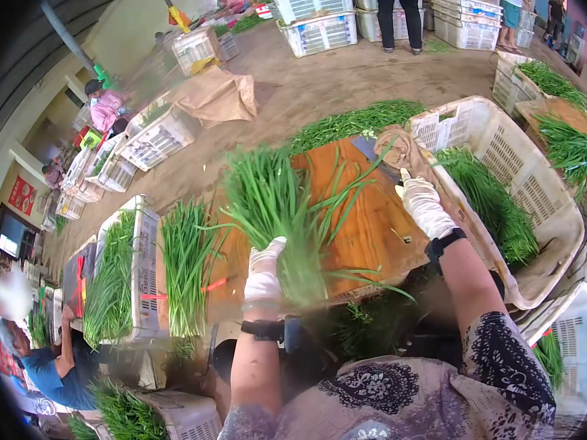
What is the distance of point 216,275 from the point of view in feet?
1.811

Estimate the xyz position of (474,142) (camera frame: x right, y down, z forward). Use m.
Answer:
(0.806, -0.354, 0.731)

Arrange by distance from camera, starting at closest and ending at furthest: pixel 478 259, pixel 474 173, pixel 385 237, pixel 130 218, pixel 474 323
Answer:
pixel 474 323 → pixel 478 259 → pixel 385 237 → pixel 474 173 → pixel 130 218

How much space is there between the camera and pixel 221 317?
51.0 cm

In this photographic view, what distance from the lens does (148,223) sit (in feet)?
2.932

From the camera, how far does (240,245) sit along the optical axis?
57.0 centimetres

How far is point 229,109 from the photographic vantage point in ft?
4.324

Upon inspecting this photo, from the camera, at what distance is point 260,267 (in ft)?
1.303

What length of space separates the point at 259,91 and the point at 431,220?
5.289 ft

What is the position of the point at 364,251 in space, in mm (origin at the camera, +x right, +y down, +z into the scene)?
(153, 68, 472)

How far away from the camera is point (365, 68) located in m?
1.331

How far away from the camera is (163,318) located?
0.558 meters

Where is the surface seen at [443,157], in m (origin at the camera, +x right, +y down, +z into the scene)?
(0.607, -0.260, 0.749)

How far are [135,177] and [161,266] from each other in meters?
1.516

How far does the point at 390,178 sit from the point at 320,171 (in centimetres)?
18.3

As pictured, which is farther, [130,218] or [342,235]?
[130,218]

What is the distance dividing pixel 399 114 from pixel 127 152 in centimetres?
187.1

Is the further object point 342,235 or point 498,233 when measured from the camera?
point 498,233

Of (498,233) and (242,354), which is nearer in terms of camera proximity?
(242,354)

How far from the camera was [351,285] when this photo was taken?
45.2cm

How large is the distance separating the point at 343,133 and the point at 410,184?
2.013 ft

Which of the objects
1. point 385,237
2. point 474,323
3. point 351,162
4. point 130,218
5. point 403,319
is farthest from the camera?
point 130,218

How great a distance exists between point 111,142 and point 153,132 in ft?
3.497
